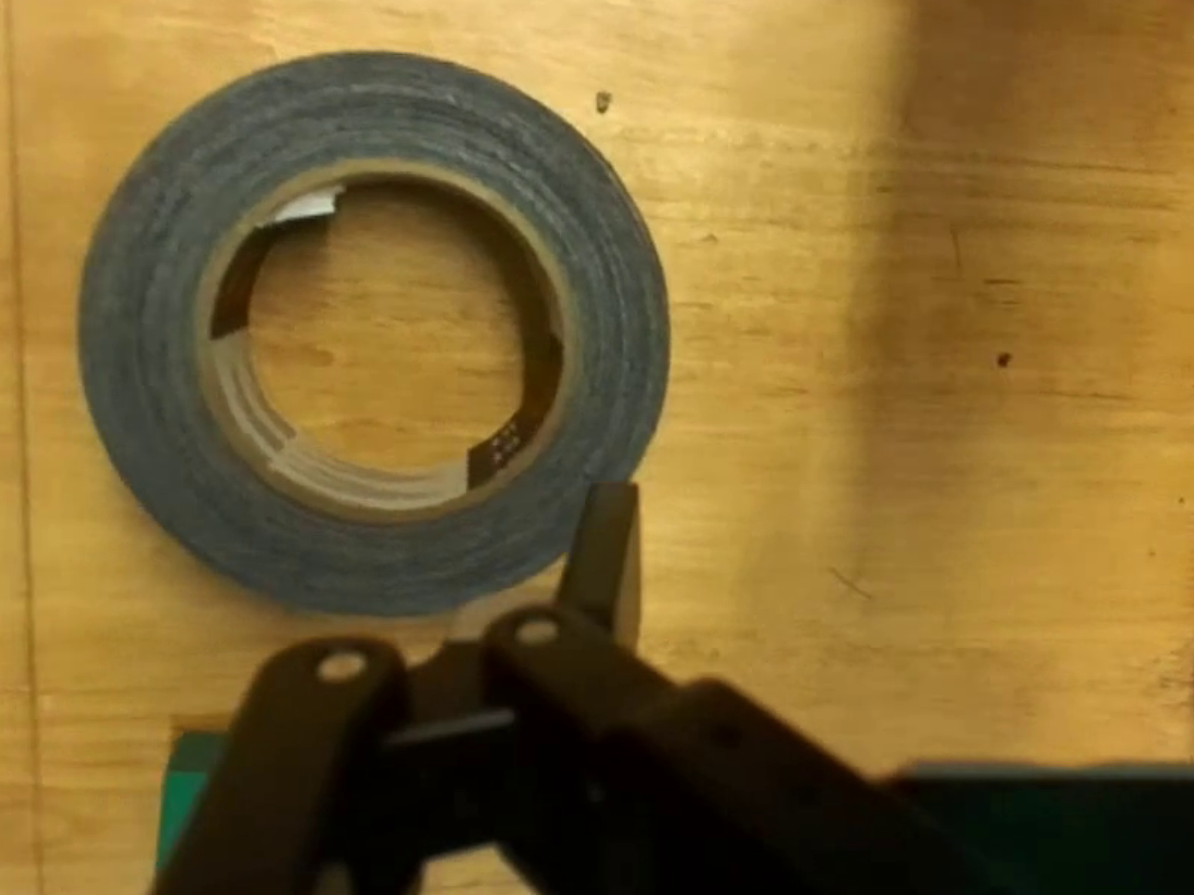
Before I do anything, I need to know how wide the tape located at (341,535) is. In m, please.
about 0.126m
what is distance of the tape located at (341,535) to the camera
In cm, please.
about 24.9cm
